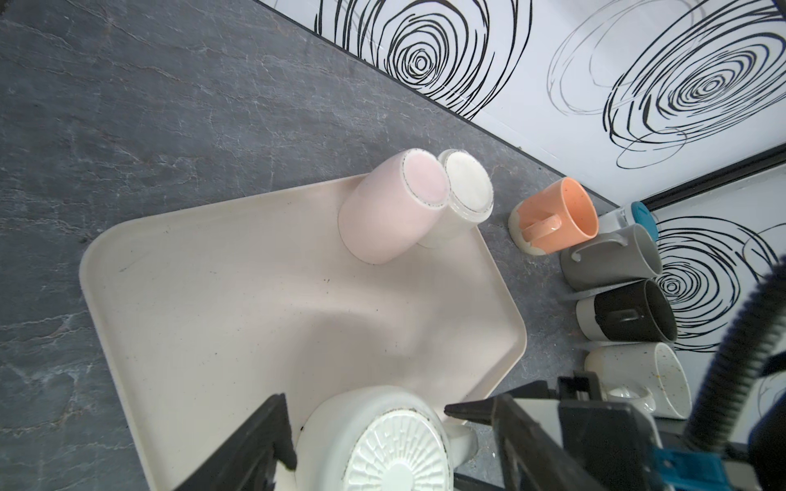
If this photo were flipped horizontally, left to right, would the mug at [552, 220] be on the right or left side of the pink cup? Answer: left
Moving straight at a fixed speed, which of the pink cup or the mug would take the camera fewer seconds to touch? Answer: the pink cup
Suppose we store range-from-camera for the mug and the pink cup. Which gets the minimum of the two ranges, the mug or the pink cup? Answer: the pink cup
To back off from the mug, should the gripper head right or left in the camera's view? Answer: left
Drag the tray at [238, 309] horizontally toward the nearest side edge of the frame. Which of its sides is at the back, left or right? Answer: right
